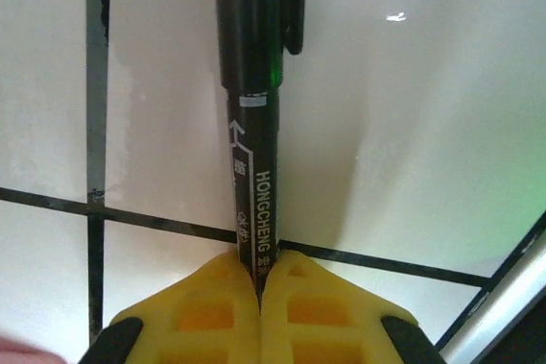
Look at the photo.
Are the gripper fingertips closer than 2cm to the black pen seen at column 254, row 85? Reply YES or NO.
NO
